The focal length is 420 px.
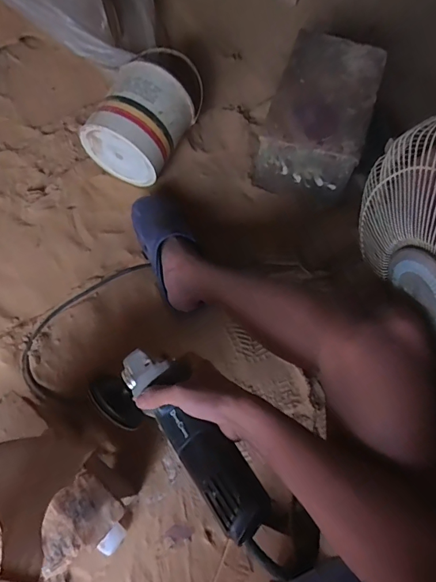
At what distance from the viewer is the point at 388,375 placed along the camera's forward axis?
1.332ft

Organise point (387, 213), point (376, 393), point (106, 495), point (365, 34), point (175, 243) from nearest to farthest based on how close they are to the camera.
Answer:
point (376, 393) < point (387, 213) < point (106, 495) < point (175, 243) < point (365, 34)

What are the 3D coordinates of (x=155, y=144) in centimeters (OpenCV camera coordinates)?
(-12.4, -28.8, 82.1)

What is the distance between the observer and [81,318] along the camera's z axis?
0.82 m

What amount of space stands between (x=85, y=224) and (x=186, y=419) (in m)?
0.56

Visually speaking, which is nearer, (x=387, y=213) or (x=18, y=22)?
(x=387, y=213)

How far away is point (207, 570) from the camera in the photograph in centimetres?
65.3

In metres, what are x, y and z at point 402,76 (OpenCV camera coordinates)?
(0.462, -0.534, 1.038)

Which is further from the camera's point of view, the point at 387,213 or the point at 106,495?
the point at 106,495

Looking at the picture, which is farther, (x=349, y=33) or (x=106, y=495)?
(x=349, y=33)

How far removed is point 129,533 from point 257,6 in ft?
4.19

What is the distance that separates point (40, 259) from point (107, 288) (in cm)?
15.8

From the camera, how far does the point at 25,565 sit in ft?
1.49

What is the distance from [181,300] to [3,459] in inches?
14.37

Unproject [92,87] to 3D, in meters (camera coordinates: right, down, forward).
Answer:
(-0.308, -0.499, 1.018)

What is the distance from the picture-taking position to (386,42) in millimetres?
1139

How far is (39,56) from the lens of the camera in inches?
41.07

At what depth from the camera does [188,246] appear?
0.78 meters

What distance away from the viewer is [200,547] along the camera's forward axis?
0.67 metres

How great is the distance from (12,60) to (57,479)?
1009 mm

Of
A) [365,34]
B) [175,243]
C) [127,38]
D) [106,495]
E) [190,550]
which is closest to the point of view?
[106,495]

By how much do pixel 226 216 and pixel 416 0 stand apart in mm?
843

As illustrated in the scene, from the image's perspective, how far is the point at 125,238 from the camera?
2.903 ft
